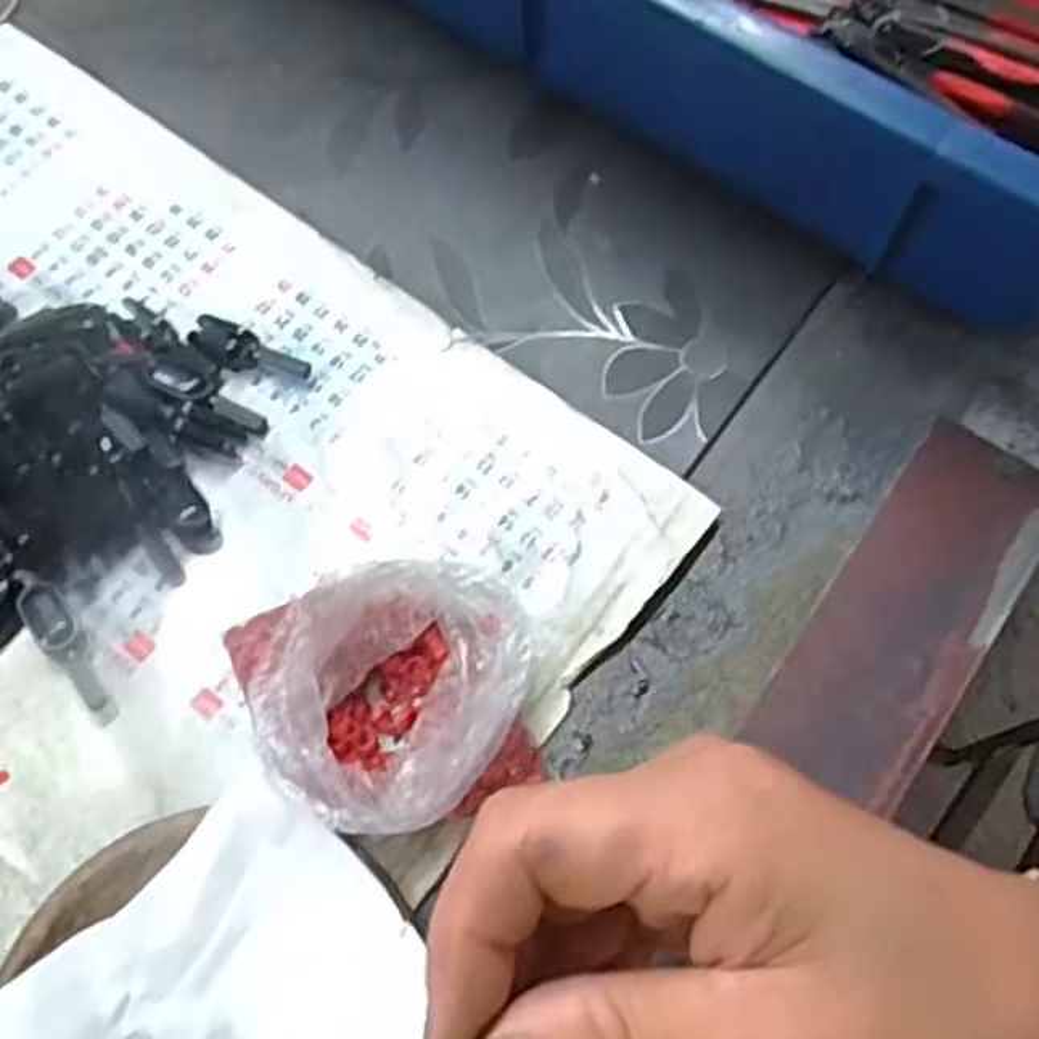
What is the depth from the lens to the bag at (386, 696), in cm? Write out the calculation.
Edge pixels: (237, 673), (529, 673)
Physical span across the line of sight ~ 8.1 cm
Span in pixels = 529 - 237 = 292 px
Focal length ~ 1020 px
Depth = focal length * physical span / span in pixels = 1020 * 8.1 / 292 = 28.3 cm
